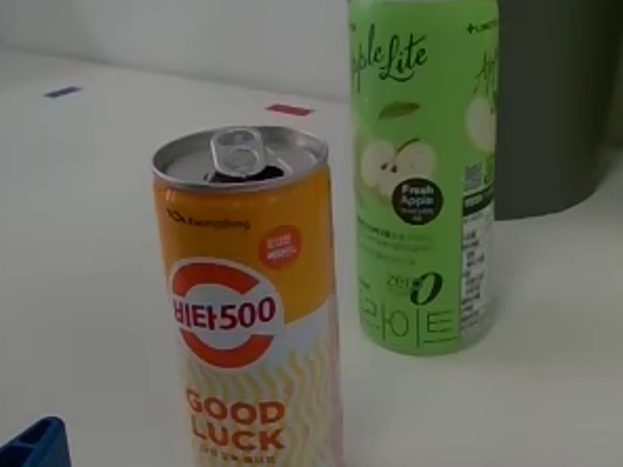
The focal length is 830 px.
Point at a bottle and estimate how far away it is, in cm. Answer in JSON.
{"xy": [424, 150], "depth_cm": 33.6}
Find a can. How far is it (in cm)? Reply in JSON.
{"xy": [251, 339], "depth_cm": 23.8}
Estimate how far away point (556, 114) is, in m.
0.491
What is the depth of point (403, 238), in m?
0.352
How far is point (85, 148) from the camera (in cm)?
65.9
